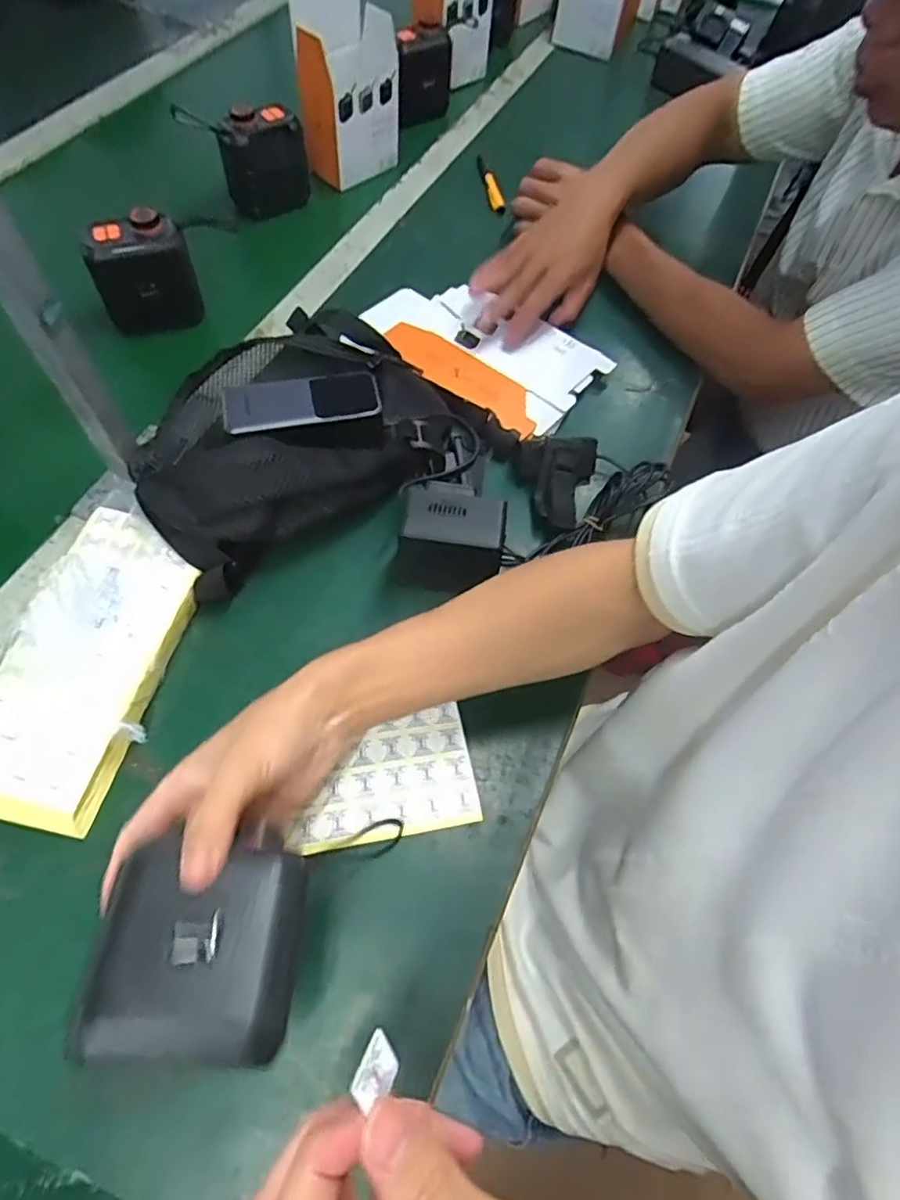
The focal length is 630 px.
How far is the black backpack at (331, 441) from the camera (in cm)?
53.1
